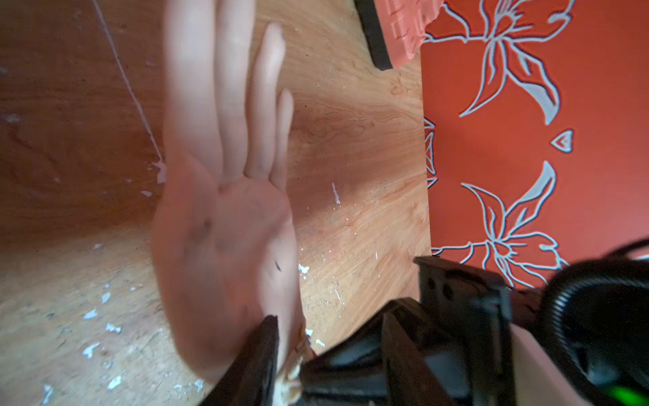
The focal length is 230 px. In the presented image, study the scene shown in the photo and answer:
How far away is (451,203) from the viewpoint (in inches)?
25.47

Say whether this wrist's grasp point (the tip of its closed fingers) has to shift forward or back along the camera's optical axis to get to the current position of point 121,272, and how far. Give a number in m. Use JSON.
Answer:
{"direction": "forward", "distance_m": 0.028}

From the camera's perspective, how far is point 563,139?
18.82 inches

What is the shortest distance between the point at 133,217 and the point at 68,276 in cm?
3.5

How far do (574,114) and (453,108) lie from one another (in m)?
0.225

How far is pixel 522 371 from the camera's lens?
0.099 m

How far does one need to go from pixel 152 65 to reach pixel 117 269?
0.361 ft

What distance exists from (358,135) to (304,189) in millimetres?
129

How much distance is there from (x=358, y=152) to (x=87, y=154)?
0.263 metres

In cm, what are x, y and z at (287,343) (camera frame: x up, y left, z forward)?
(-6.8, 2.0, 11.2)

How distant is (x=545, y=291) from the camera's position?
0.385 feet

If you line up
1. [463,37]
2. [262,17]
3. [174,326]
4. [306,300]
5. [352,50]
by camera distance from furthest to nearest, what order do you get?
[463,37] > [352,50] > [306,300] > [262,17] > [174,326]

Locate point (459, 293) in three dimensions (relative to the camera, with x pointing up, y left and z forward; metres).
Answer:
(-0.048, -0.069, 0.119)

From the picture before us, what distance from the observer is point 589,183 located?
18.49 inches

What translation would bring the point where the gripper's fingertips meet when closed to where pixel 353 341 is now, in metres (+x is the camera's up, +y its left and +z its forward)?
(-0.026, -0.014, 0.032)

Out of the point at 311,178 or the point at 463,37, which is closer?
the point at 311,178

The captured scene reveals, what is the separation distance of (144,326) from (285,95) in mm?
188

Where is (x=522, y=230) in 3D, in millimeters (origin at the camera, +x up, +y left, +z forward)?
(-78, -478, 559)

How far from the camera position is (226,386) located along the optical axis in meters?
0.061

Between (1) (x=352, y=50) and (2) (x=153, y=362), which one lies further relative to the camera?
(1) (x=352, y=50)

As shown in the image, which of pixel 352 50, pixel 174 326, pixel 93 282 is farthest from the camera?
pixel 352 50

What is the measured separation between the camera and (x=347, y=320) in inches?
11.72

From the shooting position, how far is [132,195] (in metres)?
0.126

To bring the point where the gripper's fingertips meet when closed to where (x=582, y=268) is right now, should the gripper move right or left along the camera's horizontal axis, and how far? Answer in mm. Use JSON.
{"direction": "right", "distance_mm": 121}

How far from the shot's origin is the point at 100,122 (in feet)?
0.381

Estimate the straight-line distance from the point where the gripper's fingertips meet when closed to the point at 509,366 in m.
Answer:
0.090
